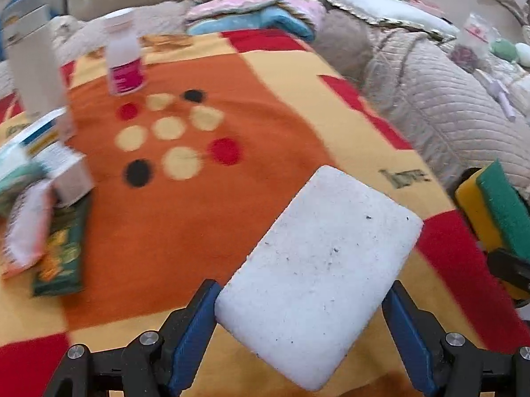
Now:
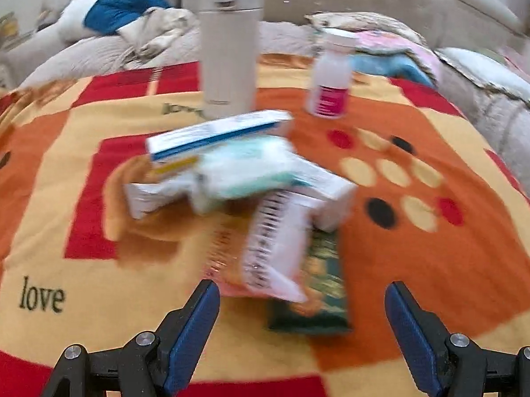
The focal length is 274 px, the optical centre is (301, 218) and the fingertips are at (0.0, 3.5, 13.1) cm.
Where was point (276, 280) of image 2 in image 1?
[15, 255]
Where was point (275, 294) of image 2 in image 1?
[17, 270]
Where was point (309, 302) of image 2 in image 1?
[50, 270]
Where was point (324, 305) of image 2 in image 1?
[60, 270]
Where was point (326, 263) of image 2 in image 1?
[68, 232]
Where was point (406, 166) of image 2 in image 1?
[186, 117]
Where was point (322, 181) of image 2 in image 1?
[60, 163]
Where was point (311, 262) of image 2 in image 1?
[60, 234]
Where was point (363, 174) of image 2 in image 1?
[135, 139]
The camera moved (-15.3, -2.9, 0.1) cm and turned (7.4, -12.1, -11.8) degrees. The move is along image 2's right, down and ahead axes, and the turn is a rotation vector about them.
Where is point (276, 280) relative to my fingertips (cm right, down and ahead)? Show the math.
Match in image 1: (15, 255)
Lens distortion: too large to triangulate
Depth by eye ≈ 13.8 cm
Right of the camera = (x - centre x) · depth / focal length = (276 - 301) · 13.8 / 274 = -1.3 cm
Down from the camera = (y - centre y) · depth / focal length = (280 - 218) · 13.8 / 274 = 3.1 cm
Offset = (right, down, depth) - fingertips = (-1.3, 3.1, 13.8) - (0.0, 3.5, 13.1) = (-1.3, -0.4, 0.7) cm
Would the fingertips close on that exact spot? maybe
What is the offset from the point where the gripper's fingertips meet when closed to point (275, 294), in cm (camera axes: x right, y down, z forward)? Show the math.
Match in image 1: (17, 270)
Lens distortion: too large to triangulate
Depth by eye ≈ 14.0 cm
Right of the camera = (x - centre x) · depth / focal length = (275 - 301) · 14.0 / 274 = -1.3 cm
Down from the camera = (y - centre y) · depth / focal length = (294 - 218) · 14.0 / 274 = 3.9 cm
Offset = (right, down, depth) - fingertips = (-1.3, 3.9, 14.0) - (0.0, 3.5, 13.1) = (-1.3, 0.4, 0.9) cm
Would the fingertips close on that exact spot? maybe
